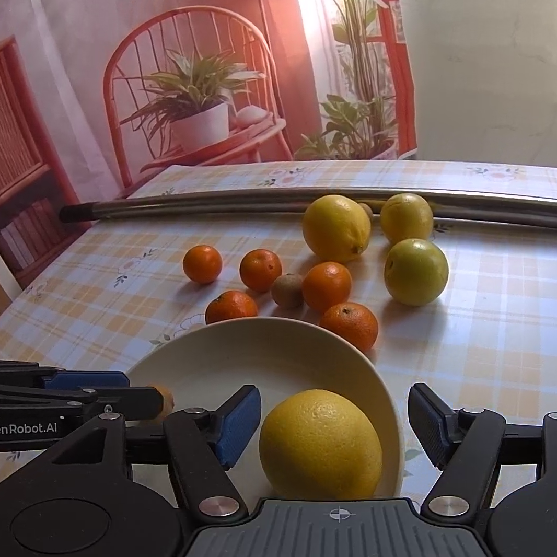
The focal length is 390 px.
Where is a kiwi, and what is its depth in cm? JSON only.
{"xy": [287, 290], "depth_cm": 29.1}
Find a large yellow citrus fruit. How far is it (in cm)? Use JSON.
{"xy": [406, 217], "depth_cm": 30.9}
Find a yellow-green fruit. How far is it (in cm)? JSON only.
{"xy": [319, 443], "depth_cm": 14.3}
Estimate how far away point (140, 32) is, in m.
0.57
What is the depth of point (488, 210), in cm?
32.9
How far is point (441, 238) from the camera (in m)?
0.34
